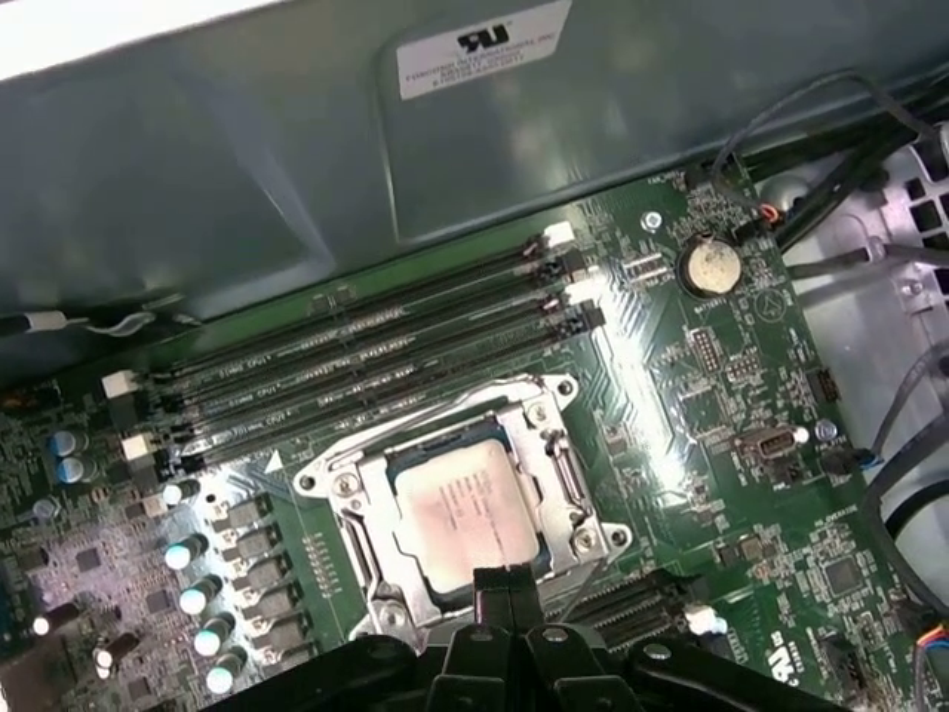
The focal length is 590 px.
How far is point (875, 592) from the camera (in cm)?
21.4
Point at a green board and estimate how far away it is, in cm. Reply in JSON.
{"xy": [684, 374], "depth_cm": 21.3}
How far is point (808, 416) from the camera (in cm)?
21.7
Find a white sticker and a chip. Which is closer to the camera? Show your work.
White sticker: at (485, 48), depth ≈ 9.9 cm
Chip: at (86, 559), depth ≈ 19.0 cm
Depths: 9.9 < 19.0
Closer to the camera: white sticker
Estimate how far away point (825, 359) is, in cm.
23.2
